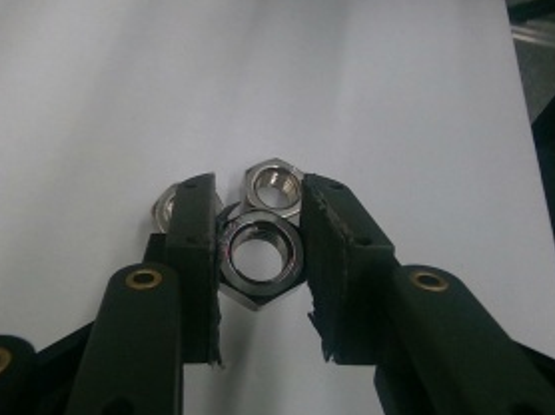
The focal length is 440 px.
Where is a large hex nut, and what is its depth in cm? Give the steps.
Position in the image: (258, 226)
Opposite edges: (258, 210), (263, 303)
Apparent span = sqrt((263 - 258)**2 + (303 - 210)**2) = 93 px
True span ~ 2.2 cm
Distance = focal length * true span / apparent span = 440 * 2.2 / 93 = 10.4 cm
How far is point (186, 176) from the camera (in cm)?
15.0
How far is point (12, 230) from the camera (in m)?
0.135
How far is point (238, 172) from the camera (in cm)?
15.3
